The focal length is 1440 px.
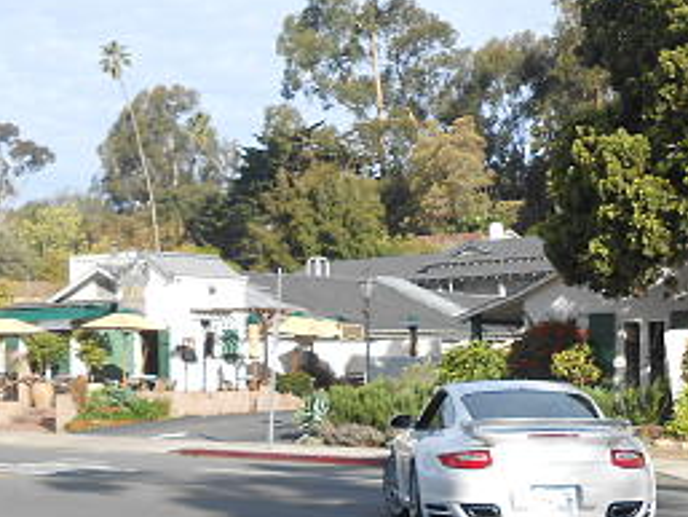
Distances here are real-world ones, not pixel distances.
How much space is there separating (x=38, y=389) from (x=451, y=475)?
107ft

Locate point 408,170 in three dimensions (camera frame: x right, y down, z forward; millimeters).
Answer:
(3596, -4876, 80366)

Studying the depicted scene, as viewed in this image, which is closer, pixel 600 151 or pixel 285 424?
pixel 600 151

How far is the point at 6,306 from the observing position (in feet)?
182

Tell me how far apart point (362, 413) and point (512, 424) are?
18.4 metres

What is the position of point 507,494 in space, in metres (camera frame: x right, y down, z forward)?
(1.31, 1.89, 11.40)

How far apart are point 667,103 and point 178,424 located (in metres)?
18.1

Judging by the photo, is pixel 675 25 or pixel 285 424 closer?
pixel 675 25

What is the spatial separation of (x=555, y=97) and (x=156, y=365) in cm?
2014

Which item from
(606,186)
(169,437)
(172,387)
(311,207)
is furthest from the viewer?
(311,207)

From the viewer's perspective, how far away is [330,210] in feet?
245

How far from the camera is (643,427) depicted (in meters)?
24.7

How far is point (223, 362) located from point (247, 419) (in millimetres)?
9466

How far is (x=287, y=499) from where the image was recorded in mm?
17315

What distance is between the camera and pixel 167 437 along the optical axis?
33.5 metres

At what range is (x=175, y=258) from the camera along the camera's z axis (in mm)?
51925

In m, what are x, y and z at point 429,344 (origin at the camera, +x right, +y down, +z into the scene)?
(3.02, 3.03, 50.59)

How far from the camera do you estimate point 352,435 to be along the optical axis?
28988 millimetres

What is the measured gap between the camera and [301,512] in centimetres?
1563

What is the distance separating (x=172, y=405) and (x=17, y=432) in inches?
184

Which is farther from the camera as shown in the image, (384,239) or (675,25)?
(384,239)

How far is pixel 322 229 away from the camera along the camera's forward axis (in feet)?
244

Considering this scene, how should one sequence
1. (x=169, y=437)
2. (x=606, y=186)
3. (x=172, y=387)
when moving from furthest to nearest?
(x=172, y=387), (x=169, y=437), (x=606, y=186)
